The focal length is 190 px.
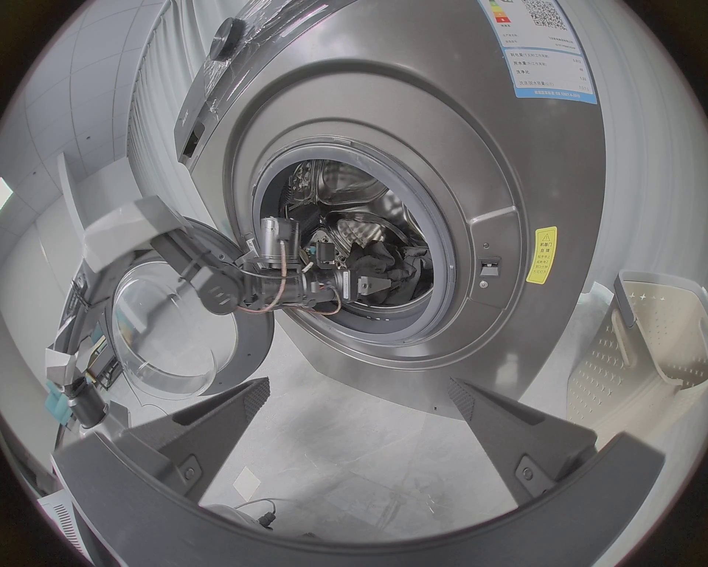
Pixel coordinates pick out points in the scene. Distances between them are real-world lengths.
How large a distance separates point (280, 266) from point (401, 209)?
1.103 feet

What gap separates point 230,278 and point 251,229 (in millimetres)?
145

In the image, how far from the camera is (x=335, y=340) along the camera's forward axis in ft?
1.344

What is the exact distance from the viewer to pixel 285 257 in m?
0.244

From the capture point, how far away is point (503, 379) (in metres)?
0.227

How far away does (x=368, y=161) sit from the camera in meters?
0.152

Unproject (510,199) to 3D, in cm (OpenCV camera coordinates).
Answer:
(12.0, -6.4, 11.4)

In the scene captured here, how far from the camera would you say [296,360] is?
2.505 ft

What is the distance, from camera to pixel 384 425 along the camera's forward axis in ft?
1.495

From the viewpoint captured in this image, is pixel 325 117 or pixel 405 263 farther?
pixel 405 263

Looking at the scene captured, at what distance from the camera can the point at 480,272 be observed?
0.167 meters

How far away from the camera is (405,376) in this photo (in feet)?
1.172

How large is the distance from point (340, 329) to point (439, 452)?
0.402 m

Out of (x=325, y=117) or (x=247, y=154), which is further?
(x=247, y=154)

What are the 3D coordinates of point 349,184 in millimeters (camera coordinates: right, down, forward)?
(-12, -272, 489)

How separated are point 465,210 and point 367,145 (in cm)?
10.1

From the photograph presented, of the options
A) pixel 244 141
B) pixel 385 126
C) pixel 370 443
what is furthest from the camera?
pixel 370 443

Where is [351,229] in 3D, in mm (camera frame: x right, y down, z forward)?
(-5, -165, 576)

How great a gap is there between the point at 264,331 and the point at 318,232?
1.151 ft

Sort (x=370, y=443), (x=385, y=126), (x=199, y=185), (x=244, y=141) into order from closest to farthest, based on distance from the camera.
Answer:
(x=385, y=126) < (x=244, y=141) < (x=199, y=185) < (x=370, y=443)

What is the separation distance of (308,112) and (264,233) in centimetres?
15.2

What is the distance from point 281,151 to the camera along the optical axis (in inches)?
7.22

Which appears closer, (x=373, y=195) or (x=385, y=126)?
(x=385, y=126)
